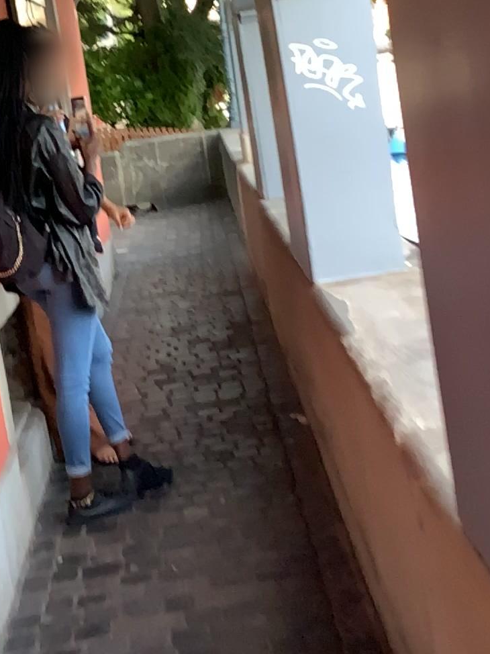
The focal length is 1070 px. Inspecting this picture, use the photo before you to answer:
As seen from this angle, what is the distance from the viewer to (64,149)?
336 centimetres

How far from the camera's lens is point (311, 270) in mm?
3444

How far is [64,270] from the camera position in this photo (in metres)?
3.30

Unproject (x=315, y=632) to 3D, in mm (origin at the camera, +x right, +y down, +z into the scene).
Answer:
(175, 760, 2775)

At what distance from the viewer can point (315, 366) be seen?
352 centimetres

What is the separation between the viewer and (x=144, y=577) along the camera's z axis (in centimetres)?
317

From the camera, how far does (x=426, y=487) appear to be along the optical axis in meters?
1.93

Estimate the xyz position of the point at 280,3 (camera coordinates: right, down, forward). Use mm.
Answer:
(105, -943, 3066)

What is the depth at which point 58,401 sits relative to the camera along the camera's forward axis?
3.46 metres

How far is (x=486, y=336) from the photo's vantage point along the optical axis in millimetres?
1260

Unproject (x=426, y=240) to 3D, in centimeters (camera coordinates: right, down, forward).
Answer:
(24, -12, 143)

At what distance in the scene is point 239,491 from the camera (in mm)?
3714
